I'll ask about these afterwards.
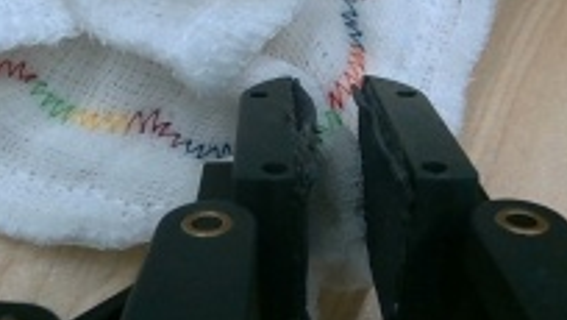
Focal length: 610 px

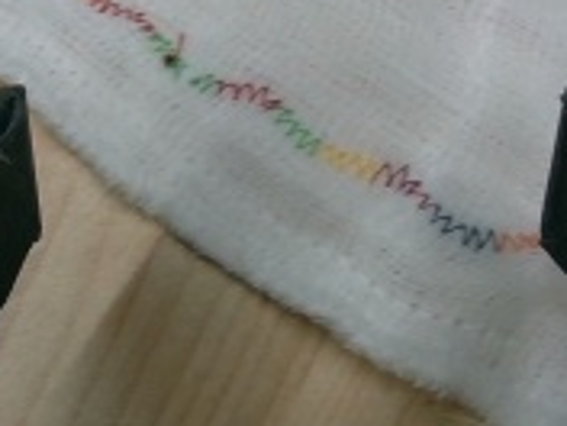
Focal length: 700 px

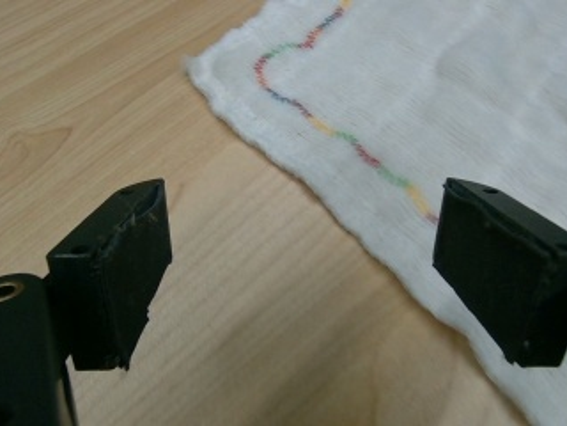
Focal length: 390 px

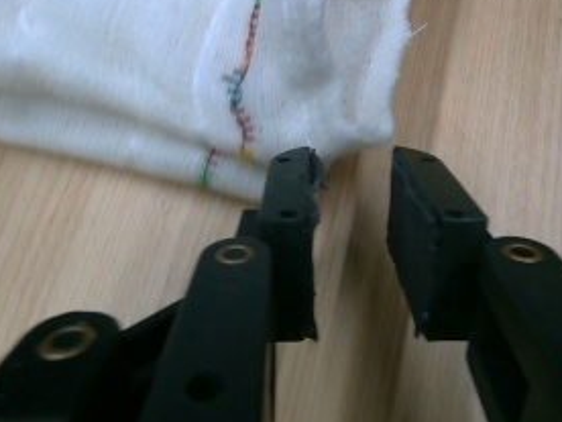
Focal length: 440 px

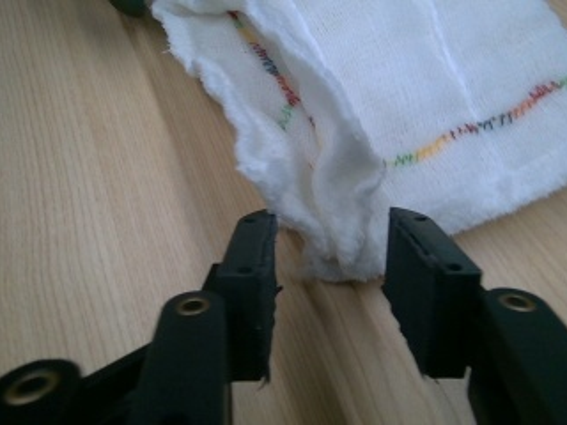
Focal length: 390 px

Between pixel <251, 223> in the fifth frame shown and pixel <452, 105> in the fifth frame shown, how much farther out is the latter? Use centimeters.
About 3.5 centimetres
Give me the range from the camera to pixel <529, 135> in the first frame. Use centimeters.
About 11.8 centimetres
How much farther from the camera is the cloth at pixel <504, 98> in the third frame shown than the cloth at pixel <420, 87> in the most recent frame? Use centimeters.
4.5 centimetres
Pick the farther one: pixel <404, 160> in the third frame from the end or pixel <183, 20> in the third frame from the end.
Pixel <183, 20> in the third frame from the end
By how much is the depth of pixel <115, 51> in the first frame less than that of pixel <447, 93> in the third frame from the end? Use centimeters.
7.5 centimetres
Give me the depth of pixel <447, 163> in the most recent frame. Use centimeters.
About 11.9 centimetres
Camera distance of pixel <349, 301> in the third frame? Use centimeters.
About 13.2 centimetres
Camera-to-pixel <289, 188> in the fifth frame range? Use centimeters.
About 10.2 centimetres
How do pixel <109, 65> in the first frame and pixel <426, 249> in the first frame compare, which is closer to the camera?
Pixel <426, 249> in the first frame
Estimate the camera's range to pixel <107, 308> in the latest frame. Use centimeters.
About 12.1 centimetres
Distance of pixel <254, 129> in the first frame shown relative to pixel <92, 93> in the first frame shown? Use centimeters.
About 3.3 centimetres
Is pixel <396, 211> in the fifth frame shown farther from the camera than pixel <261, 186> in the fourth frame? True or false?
False
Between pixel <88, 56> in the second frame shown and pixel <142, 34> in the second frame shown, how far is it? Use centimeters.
About 1.2 centimetres
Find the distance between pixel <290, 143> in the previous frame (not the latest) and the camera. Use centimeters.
About 10.3 centimetres
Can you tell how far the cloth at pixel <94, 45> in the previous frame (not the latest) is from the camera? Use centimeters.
About 11.6 centimetres
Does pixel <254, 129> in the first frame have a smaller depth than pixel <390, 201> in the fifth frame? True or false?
True
